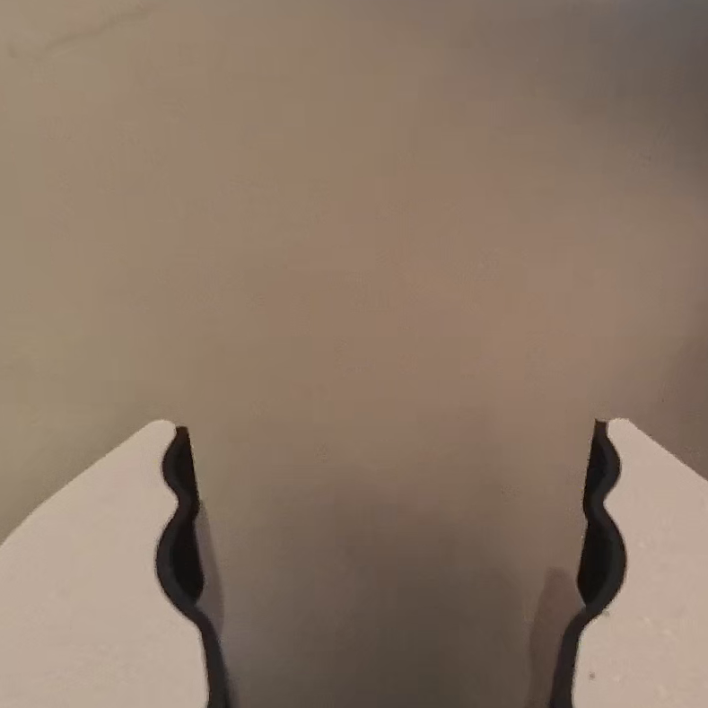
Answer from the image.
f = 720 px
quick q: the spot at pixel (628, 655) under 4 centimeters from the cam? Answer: Nope
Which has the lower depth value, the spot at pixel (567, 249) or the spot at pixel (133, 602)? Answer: spot at pixel (133, 602)
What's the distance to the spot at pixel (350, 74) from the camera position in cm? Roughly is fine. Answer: 23
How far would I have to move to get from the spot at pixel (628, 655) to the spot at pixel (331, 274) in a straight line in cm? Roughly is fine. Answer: 14
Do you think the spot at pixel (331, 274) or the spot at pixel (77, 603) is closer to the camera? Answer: spot at pixel (77, 603)
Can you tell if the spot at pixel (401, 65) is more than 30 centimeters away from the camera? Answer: Nope
